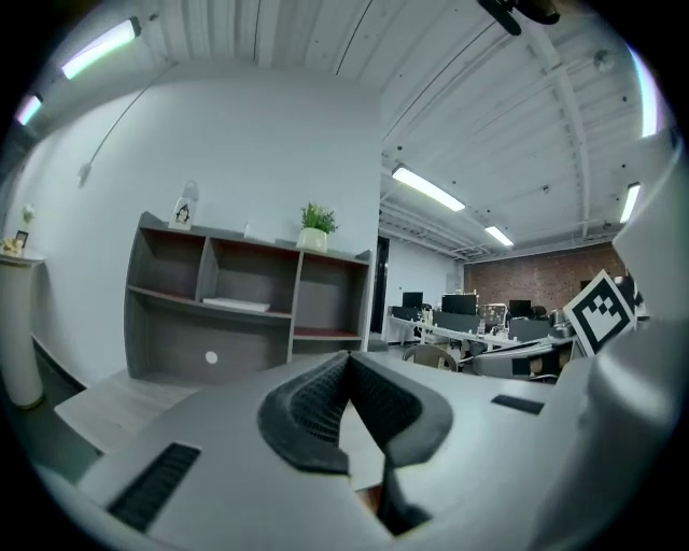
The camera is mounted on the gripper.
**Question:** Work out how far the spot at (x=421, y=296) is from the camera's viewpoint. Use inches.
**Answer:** approx. 107 in

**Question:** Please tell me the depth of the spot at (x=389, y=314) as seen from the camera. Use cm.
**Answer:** approx. 335 cm

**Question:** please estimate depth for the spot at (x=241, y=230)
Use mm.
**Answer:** approx. 544 mm

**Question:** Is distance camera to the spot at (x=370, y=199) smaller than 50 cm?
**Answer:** no

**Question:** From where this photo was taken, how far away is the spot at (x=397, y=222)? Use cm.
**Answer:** approx. 319 cm

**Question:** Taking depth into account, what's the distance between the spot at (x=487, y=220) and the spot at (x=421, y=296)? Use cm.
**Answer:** approx. 199 cm

